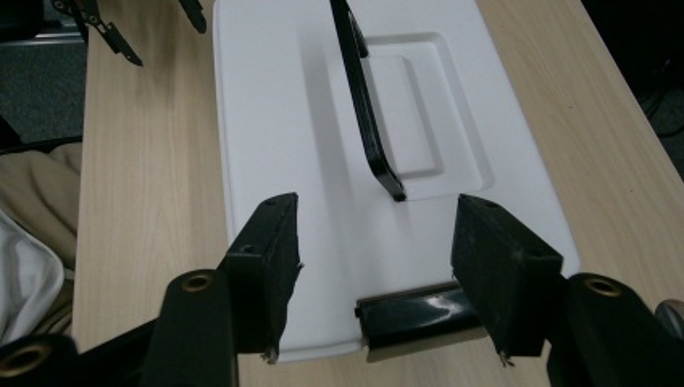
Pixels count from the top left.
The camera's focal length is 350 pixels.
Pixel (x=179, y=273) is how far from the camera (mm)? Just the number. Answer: 300
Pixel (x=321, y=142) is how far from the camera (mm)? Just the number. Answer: 196
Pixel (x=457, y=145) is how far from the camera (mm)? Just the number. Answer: 208
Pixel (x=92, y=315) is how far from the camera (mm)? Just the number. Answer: 284
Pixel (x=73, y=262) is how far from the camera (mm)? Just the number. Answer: 392
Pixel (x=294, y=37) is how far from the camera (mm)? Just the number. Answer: 221
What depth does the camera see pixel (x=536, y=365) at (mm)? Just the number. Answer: 299
